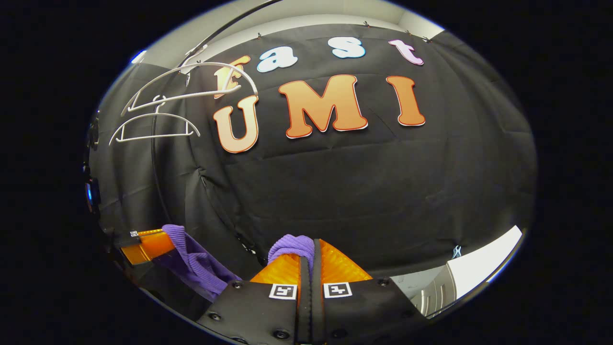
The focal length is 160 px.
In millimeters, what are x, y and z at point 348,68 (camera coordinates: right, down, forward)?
(202, -605, 554)

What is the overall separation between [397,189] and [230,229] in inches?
40.79

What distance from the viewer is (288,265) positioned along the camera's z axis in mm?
95

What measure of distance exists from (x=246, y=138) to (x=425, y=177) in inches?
36.09

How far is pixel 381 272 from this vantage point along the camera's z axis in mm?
842

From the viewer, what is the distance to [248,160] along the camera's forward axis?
2.434 ft

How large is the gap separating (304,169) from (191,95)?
1.862 feet

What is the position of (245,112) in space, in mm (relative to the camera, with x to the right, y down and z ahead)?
(-310, -368, 669)

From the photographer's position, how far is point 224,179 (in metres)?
0.845

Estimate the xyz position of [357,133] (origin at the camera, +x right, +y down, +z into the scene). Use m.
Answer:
(0.219, -0.210, 0.616)

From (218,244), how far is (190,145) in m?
0.742

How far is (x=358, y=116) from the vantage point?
59.4 centimetres

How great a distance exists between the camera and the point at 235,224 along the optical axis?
36.53 inches

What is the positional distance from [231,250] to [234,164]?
67.5 centimetres

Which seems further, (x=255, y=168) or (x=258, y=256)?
(x=258, y=256)

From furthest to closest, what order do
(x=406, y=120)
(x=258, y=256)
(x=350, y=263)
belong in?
1. (x=258, y=256)
2. (x=406, y=120)
3. (x=350, y=263)

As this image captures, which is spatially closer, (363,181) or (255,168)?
(363,181)

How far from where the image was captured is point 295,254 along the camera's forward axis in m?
0.111

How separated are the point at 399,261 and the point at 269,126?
4.054 ft

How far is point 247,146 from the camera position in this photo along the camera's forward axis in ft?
2.334

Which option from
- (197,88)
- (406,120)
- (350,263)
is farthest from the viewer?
(197,88)

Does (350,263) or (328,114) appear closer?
(350,263)

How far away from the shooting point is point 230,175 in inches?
32.16
